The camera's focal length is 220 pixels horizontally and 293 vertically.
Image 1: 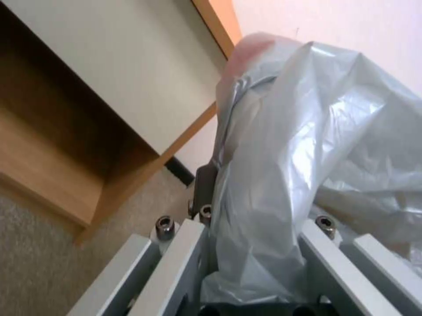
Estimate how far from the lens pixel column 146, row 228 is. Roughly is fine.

~628 millimetres

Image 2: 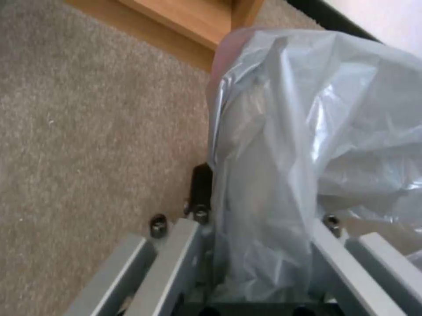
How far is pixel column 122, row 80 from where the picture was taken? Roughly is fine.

~367 millimetres

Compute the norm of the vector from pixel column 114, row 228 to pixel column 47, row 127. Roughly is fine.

~146 millimetres

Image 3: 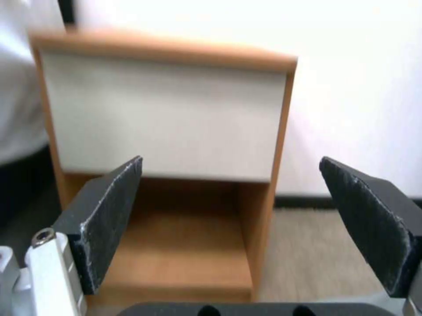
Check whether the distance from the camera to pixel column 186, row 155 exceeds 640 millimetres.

nope

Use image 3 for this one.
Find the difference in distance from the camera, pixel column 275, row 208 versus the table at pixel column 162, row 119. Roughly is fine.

~479 millimetres

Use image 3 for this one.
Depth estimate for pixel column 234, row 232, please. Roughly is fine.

~607 millimetres

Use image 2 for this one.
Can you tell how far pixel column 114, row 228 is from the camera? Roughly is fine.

~306 millimetres

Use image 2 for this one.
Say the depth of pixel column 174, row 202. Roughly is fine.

~347 millimetres

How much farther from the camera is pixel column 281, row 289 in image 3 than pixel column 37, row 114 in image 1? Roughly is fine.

164 millimetres

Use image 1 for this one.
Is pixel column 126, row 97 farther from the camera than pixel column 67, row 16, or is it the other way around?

pixel column 126, row 97

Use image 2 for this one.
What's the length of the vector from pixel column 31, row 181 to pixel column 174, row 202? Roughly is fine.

~194 millimetres

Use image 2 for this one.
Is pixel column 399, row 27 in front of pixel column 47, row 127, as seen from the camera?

nope

